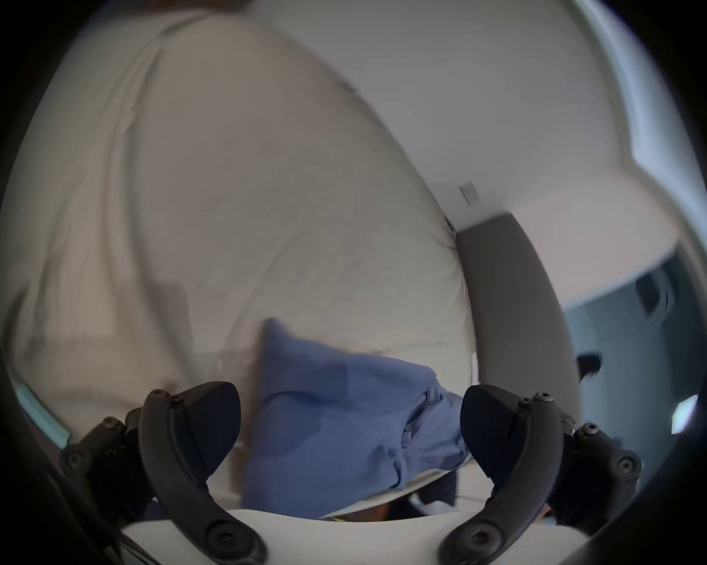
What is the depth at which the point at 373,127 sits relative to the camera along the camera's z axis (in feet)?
2.47

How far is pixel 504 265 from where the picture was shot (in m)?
1.06

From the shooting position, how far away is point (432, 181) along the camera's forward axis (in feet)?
4.14

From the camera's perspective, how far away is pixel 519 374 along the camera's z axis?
702 mm

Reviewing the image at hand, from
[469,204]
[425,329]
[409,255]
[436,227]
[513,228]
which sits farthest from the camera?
[469,204]

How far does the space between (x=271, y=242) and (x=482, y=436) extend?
0.21 meters

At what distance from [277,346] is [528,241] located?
147.2cm

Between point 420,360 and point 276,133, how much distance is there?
45.8 centimetres

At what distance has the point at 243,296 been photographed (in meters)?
0.15

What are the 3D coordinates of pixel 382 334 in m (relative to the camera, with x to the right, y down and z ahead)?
(0.041, 0.073, 0.292)

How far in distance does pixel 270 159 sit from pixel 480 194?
59.98 inches

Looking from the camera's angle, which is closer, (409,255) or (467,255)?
(409,255)

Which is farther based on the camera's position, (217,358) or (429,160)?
(429,160)

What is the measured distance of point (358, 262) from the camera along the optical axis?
0.30 meters

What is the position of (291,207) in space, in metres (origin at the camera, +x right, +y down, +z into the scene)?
(-0.073, -0.088, 0.227)

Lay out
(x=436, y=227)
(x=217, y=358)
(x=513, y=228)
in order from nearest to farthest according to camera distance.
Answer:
(x=217, y=358) < (x=436, y=227) < (x=513, y=228)

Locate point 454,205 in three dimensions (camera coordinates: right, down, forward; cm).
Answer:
(74.3, -57.6, 136.9)

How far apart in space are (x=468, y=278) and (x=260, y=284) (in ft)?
4.29

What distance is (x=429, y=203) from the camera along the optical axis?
40.62 inches

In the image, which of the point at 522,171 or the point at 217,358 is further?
the point at 522,171

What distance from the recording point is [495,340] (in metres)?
0.88

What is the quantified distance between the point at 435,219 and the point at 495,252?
21.50 inches

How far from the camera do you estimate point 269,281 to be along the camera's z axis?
17.8cm
